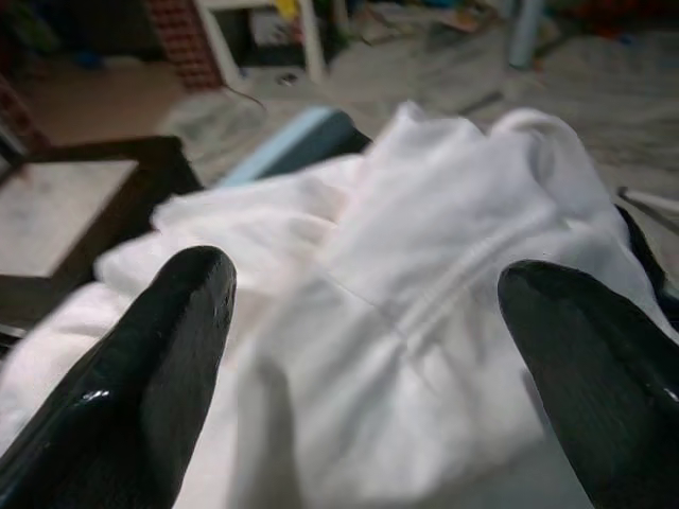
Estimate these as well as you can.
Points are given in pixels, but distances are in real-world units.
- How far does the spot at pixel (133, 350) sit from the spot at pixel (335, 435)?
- I get 6.4 cm.
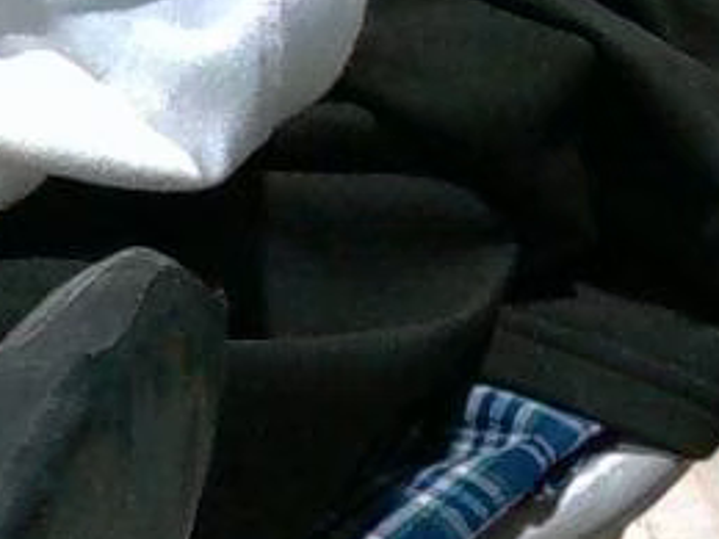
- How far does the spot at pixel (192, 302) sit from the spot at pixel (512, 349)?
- I get 13.7 cm.
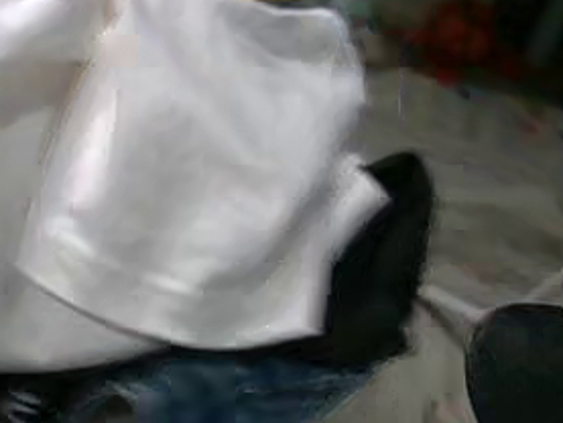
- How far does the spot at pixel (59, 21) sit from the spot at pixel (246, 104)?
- I get 7.0 cm.
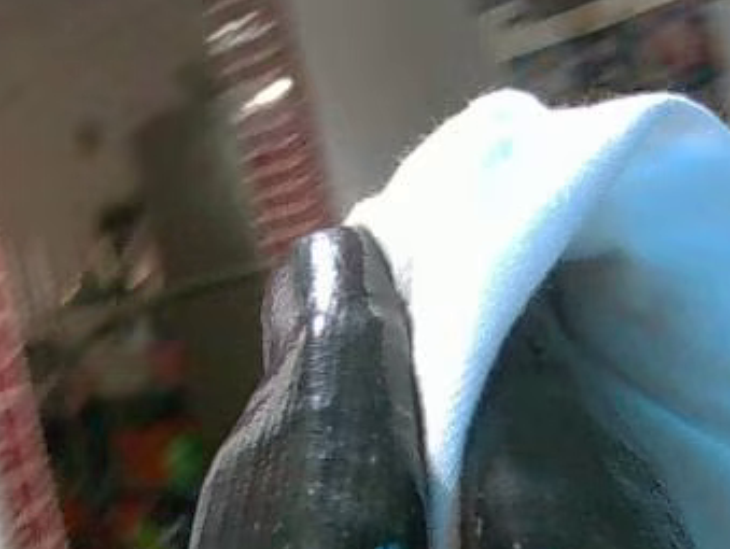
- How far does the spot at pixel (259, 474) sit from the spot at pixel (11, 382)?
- I get 112.1 cm.
